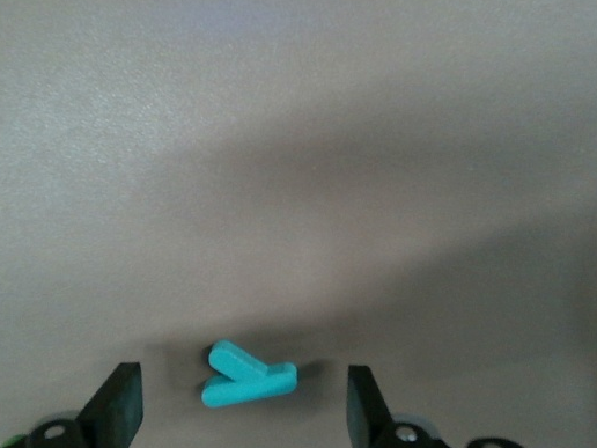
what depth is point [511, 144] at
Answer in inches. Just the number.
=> 6.0
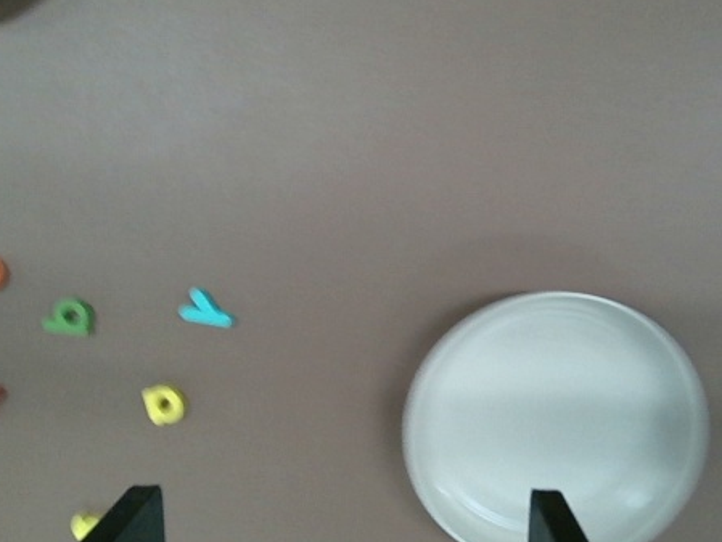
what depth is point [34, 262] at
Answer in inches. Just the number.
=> 17.8
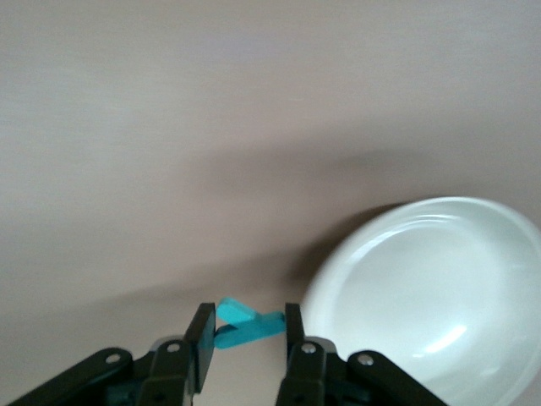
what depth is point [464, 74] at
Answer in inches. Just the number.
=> 8.8
